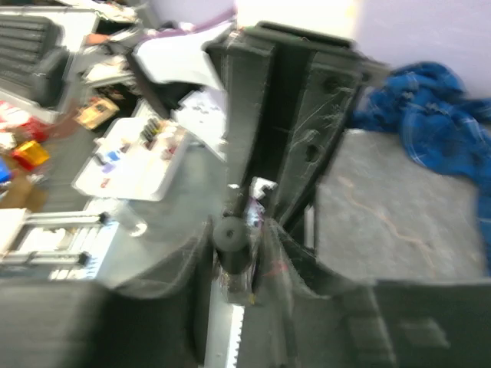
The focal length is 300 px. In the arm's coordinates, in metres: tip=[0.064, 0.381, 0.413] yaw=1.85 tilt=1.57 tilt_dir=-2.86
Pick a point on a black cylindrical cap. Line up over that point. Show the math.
Black cylindrical cap: pixel (231, 233)
Where the gripper would land: (313, 364)
Gap right in the picture ≈ 0.003 m
Gap up in the picture ≈ -0.019 m, after correcting for the viewing angle (in raw pixels, the point is above the landing spot)
Picture right, in the arm's axes = (cos(yaw), sin(yaw)) = (cos(1.85), sin(1.85)) = (-0.276, 0.961)
Picture up, in the arm's axes = (-sin(yaw), cos(yaw)) = (-0.961, -0.276)
Move = gap right × picture right + gap up × picture up = 0.003 × (-0.276, 0.961) + (-0.019) × (-0.961, -0.276) = (0.017, 0.008) m
New position = tip + move = (0.064, 0.381) + (0.017, 0.008) = (0.081, 0.389) m
Distance to move = √(0.017² + 0.008²) = 0.019 m
Already lined up (within 0.02 m)? 0.019 < 0.02, so yes
